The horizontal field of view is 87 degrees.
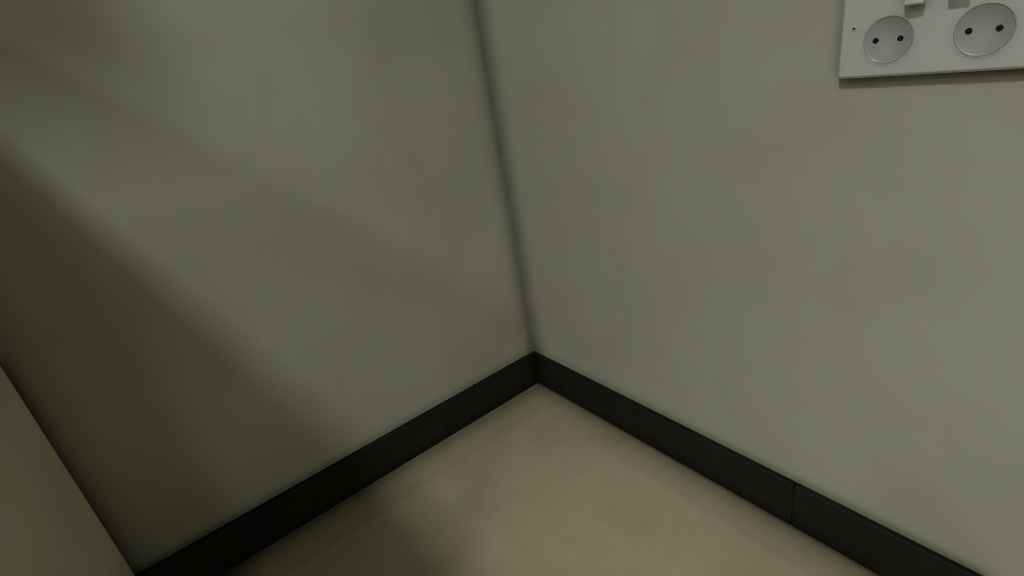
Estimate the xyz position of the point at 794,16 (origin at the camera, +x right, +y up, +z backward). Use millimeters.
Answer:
(279, 268, -531)

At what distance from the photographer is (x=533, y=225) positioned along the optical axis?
3.281ft

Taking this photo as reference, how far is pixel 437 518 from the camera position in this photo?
2.891 feet

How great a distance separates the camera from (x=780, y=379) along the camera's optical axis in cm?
70.0

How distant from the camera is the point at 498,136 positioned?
98.3cm

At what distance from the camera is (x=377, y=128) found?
84.1cm

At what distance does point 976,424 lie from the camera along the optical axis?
21.18 inches

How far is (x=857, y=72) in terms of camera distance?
499 millimetres

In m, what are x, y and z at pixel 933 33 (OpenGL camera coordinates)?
(0.350, 0.211, -0.447)

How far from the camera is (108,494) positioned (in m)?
0.731

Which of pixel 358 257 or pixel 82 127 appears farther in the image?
pixel 358 257

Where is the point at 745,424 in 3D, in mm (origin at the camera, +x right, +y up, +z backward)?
(336, -197, -775)

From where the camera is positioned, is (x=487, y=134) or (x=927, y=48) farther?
(x=487, y=134)

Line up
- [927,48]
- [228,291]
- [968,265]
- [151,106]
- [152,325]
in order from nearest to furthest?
[927,48] → [968,265] → [151,106] → [152,325] → [228,291]

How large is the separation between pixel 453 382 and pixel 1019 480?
80.6cm

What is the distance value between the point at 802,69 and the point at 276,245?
0.703 m

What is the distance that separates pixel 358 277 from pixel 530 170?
34.8 centimetres

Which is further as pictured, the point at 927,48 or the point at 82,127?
the point at 82,127

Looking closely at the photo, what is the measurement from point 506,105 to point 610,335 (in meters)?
0.439

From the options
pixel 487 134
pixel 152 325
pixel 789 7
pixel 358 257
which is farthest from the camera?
pixel 487 134

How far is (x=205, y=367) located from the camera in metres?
0.769

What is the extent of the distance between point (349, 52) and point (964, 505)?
3.117 ft

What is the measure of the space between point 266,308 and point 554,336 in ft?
1.759
